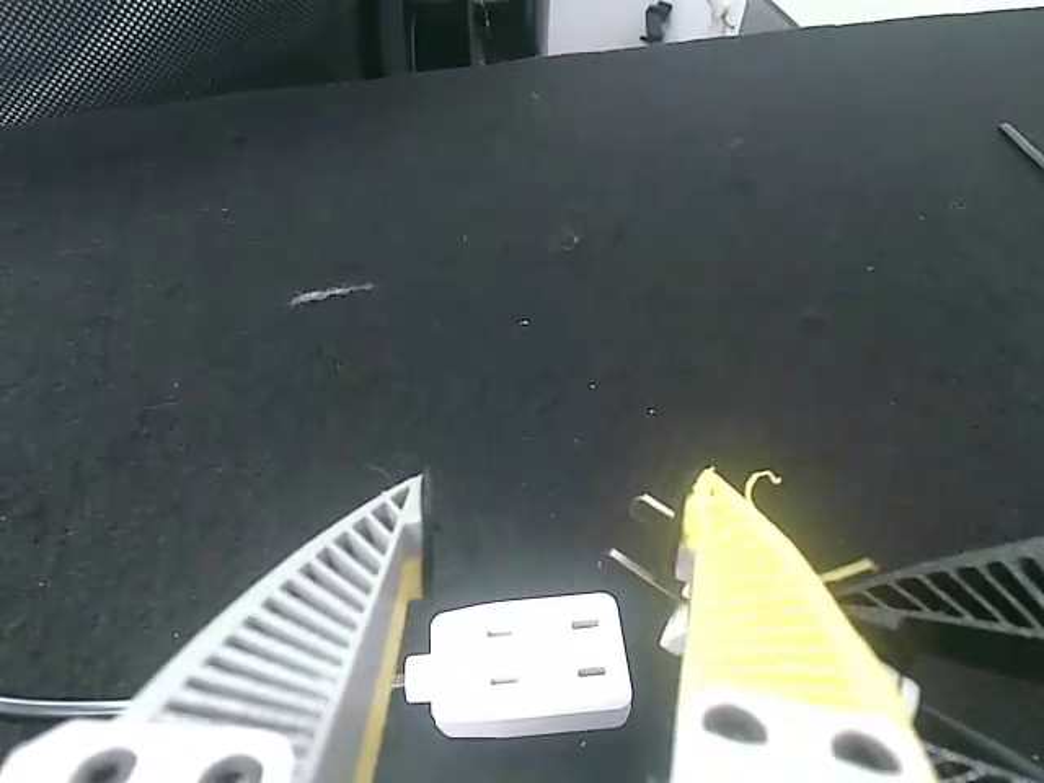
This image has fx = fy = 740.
1. Guess the length of the outlet block at (522, 666).
Options: 56 mm | 38 mm | 26 mm
56 mm
2. Between the outlet block at (522, 666) and the table at (491, 214), which is further from where the shot was taken?
Options: the outlet block | the table
the table
